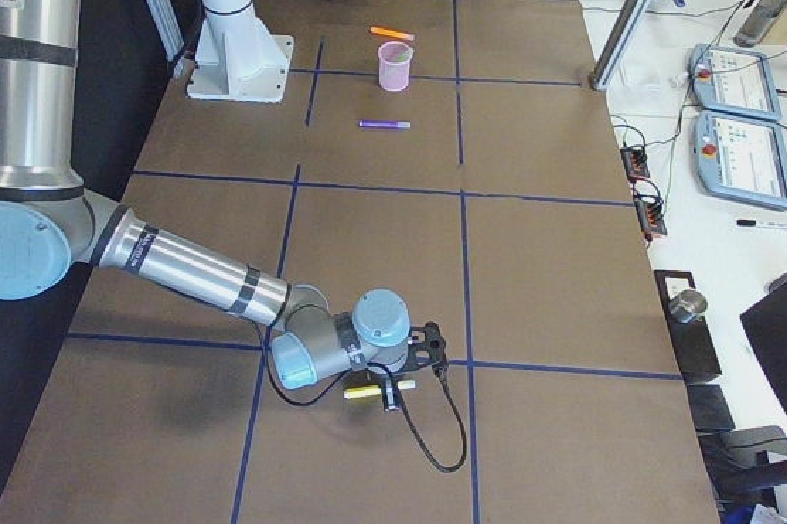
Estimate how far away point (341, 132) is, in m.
1.348
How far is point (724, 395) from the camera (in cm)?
104.4
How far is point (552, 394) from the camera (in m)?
0.974
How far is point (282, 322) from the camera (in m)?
0.815
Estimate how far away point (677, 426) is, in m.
0.940
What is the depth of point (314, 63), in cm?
150.4
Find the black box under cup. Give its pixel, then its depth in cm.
(692, 343), 106.7 cm
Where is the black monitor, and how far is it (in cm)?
(782, 327), 91.0 cm
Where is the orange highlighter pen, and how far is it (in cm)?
(404, 36), 157.2 cm
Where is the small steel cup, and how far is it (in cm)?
(687, 305), 108.3 cm
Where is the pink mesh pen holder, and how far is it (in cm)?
(394, 63), 138.7 cm
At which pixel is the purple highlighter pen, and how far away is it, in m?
(364, 122), 1.364 m
